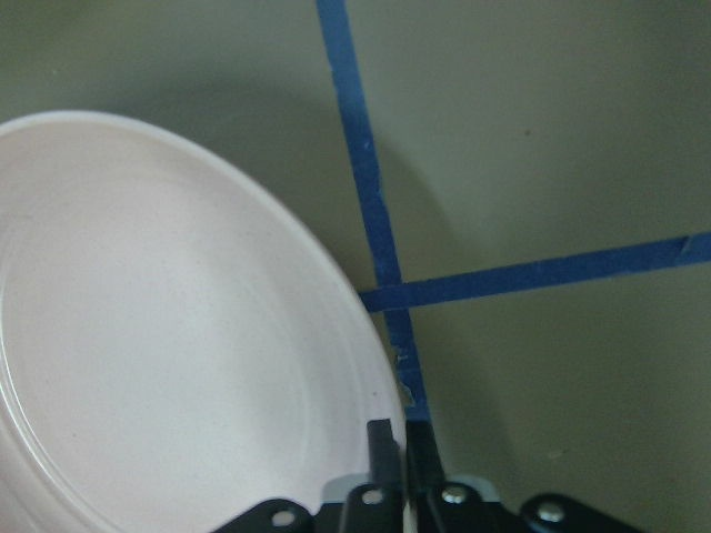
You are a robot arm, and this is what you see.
<question>how much farther is the surface at x=231, y=384 compared to the surface at x=637, y=68</question>
<answer>2.4 cm</answer>
<question>Please report the distance between the lens and the surface at x=299, y=159.</question>
<answer>19.3 cm</answer>
<question>What distance is the surface at x=314, y=465 from the camera at?</question>
<answer>17.9 cm</answer>
<question>If you measured straight from the surface at x=463, y=176 to the surface at x=231, y=384 with a ruler, what would you get?</question>
<answer>11.1 cm</answer>
<question>I'd like the distance from the camera to the surface at x=221, y=398.</question>
<answer>18.8 cm</answer>
<question>What's the camera depth reading for the surface at x=301, y=164?</question>
<answer>19.3 cm</answer>
<question>In this picture, how far from the camera is the surface at x=463, y=176?</question>
<answer>18.1 cm</answer>
